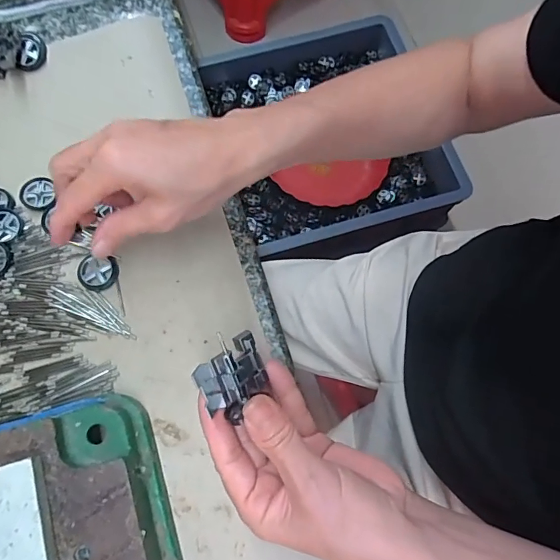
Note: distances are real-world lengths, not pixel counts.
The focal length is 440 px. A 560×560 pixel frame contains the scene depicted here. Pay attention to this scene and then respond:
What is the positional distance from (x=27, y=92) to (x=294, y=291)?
0.331 metres

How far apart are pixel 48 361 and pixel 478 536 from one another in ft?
0.950

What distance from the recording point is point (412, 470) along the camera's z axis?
1.501 ft

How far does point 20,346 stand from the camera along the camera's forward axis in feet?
0.994

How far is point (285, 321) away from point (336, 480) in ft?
1.113

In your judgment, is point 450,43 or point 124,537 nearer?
point 124,537

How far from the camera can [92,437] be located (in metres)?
0.262

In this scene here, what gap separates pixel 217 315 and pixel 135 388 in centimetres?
7.5

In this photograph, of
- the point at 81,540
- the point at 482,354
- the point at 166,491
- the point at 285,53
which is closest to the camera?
the point at 81,540

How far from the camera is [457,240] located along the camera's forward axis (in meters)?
0.526

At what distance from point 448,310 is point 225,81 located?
673 millimetres

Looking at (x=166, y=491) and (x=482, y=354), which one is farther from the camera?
(x=482, y=354)

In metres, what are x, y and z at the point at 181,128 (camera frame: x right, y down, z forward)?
(-0.059, -0.090, 0.266)

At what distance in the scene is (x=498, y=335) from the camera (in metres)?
0.392

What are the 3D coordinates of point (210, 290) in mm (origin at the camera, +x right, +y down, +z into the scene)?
(-50, 8, 320)

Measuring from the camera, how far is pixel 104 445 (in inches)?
10.25

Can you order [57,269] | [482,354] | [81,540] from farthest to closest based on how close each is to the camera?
1. [482,354]
2. [57,269]
3. [81,540]

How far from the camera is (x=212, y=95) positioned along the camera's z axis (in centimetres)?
86.9

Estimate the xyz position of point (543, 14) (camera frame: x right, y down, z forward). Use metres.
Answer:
(0.163, -0.164, 0.281)

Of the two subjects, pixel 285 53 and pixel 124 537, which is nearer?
pixel 124 537

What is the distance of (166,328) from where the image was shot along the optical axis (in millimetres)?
310

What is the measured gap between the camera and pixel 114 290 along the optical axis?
1.046 feet
